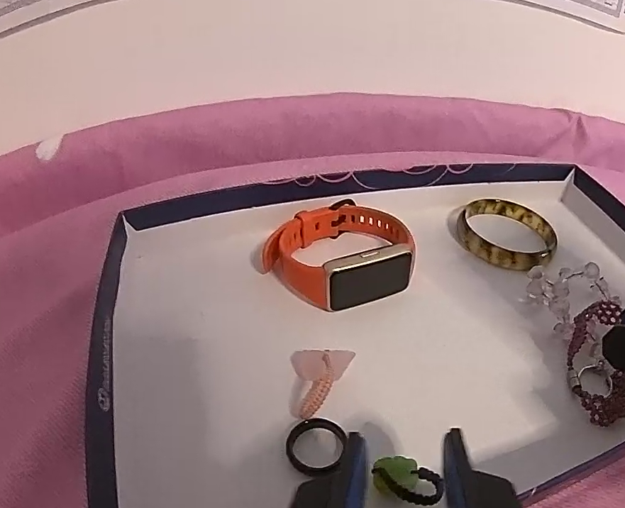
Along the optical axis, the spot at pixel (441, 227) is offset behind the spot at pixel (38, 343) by 6.7 centimetres.
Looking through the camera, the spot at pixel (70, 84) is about 27.0 centimetres away.
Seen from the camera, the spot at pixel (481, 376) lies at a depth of 16.5 centimetres.
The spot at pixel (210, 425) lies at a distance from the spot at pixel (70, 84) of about 26.7 centimetres.
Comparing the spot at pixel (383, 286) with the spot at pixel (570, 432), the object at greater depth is the spot at pixel (383, 286).
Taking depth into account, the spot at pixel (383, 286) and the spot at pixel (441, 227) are 7.3 centimetres apart.
